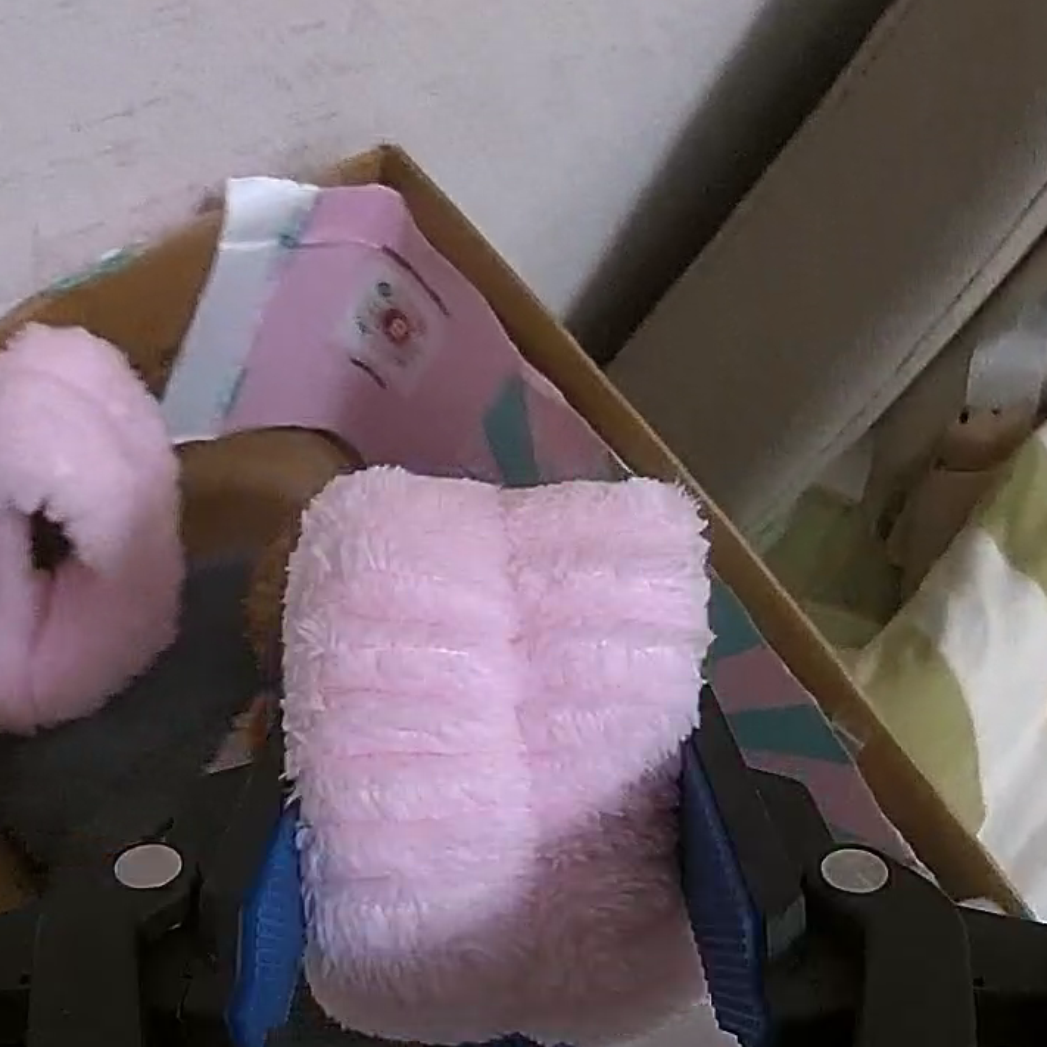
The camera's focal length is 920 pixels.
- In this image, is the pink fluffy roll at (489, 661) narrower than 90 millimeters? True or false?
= True
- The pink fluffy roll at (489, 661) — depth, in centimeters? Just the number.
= 10.7
